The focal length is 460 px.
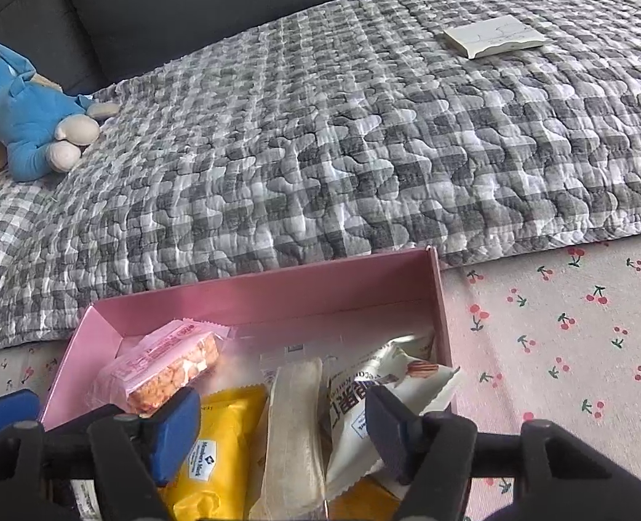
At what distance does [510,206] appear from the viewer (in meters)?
0.275

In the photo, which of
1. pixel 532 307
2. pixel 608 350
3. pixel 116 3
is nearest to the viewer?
pixel 608 350

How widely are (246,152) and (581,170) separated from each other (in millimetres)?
250

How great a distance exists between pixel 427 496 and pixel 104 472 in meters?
0.054

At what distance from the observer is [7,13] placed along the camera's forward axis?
2.139ft

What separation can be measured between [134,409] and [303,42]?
0.470 meters

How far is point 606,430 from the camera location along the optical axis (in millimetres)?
195

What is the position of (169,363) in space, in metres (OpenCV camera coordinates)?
(-0.090, 0.062, 0.260)

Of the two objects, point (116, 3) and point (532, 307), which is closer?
point (532, 307)

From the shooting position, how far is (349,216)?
0.986 ft

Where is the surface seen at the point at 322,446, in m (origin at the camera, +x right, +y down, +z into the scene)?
(0.002, 0.086, 0.200)

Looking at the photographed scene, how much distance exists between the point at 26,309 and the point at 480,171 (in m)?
0.400

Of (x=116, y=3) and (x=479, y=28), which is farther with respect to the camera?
(x=116, y=3)

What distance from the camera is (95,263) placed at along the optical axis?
1.170 ft

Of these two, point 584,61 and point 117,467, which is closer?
point 117,467

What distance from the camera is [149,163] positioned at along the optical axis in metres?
0.407

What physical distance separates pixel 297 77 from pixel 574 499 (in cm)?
45.8

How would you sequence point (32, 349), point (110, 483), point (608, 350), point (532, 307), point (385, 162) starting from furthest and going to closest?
point (32, 349) → point (385, 162) → point (532, 307) → point (608, 350) → point (110, 483)

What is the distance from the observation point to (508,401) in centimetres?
22.6

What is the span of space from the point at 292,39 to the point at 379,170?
35.1 centimetres

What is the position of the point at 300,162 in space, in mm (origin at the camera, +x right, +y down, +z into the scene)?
(-14, -71, 326)

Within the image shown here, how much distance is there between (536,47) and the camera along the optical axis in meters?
0.336

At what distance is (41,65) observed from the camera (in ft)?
2.247
